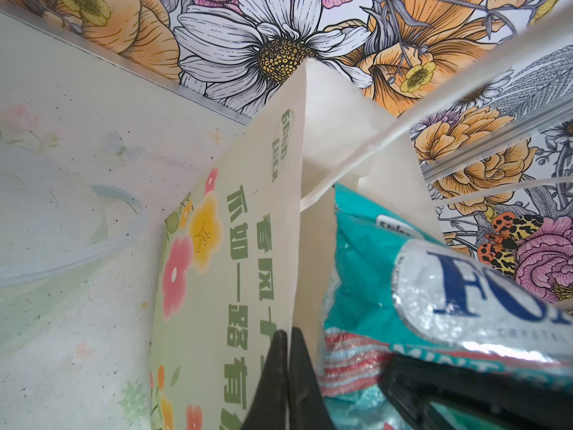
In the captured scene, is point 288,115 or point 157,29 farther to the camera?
point 157,29

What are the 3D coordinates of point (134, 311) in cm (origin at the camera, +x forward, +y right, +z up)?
(27.0, -16.6, -9.9)

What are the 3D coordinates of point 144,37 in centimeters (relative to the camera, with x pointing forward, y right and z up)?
(35.8, -21.4, 25.1)

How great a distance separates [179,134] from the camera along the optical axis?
377 mm

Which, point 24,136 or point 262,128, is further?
point 24,136

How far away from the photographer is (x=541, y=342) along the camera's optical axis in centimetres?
8.5

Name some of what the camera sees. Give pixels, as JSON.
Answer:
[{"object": "cord handles", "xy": [445, 91]}]

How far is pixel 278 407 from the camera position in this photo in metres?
0.063

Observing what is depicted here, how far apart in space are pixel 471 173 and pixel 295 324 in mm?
714

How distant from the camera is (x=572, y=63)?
1.500 feet

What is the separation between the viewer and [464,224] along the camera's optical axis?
0.671m

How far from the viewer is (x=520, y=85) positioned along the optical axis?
494 mm

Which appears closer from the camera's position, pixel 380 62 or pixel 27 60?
pixel 27 60

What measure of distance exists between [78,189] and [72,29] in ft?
0.803

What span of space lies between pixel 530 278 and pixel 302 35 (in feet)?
2.315

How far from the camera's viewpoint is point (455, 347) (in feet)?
0.279

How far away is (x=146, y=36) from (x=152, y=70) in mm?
54

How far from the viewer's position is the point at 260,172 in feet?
0.396
